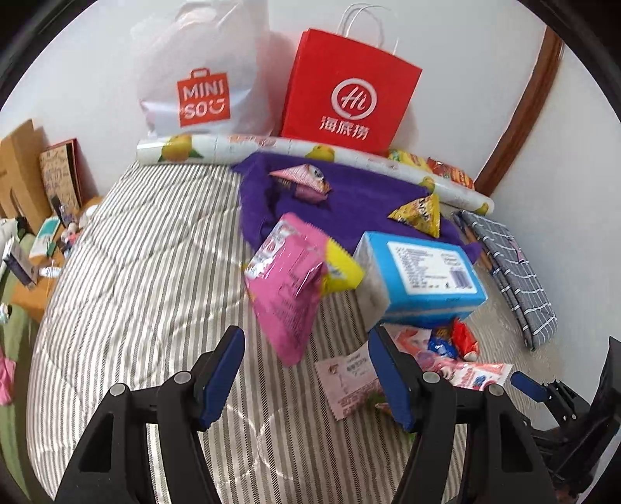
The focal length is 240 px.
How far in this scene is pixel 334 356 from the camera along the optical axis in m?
0.20

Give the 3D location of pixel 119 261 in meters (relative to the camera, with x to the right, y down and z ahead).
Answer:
(-0.210, -0.009, 0.208)

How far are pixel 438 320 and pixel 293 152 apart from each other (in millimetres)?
334

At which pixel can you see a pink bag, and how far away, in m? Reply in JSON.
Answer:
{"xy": [289, 289], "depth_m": 0.178}

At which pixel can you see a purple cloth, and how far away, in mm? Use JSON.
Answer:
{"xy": [349, 193], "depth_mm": 391}

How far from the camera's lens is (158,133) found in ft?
1.02

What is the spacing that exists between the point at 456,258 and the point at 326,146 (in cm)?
28.1

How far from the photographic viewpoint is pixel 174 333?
181 millimetres

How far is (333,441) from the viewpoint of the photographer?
15.4 centimetres

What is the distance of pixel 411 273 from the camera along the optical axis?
21.3 centimetres

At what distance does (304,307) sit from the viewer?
0.18m

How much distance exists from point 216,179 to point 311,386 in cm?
32.5

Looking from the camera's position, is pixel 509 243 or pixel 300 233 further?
pixel 509 243

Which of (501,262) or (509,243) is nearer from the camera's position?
(501,262)

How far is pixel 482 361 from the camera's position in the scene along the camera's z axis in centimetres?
23.2

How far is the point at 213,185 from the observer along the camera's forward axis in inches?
12.96

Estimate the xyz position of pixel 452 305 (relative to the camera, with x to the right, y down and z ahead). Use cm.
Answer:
(15.7, 3.8, 21.9)

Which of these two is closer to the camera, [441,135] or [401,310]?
[401,310]

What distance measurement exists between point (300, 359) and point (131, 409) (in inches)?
6.05
